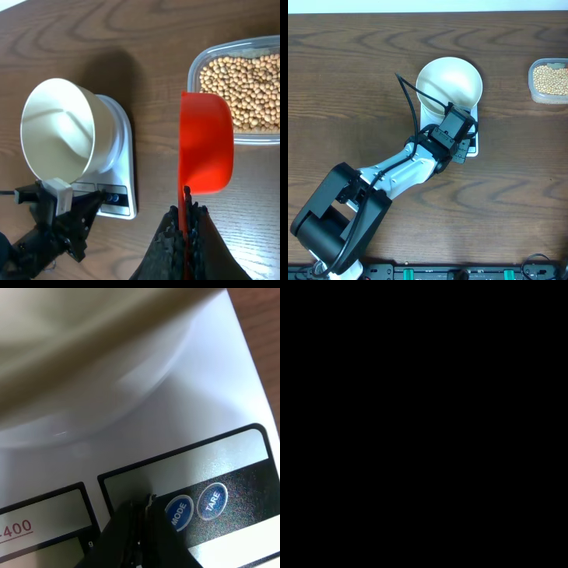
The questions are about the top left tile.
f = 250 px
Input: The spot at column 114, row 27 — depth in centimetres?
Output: 47.2
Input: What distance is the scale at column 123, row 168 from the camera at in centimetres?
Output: 44.3
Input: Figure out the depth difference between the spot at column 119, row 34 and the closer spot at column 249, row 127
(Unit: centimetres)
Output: 18.1
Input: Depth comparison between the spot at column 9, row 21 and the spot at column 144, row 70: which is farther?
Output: spot at column 9, row 21
